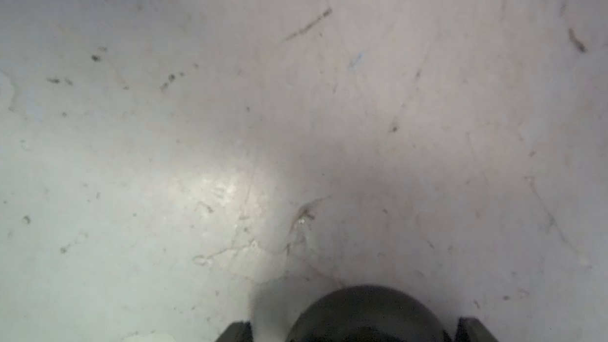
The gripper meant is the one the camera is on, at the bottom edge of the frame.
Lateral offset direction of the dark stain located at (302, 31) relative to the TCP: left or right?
Left

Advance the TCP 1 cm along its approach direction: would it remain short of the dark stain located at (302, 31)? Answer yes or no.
Yes

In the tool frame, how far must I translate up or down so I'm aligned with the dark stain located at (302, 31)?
Up 7.6 cm

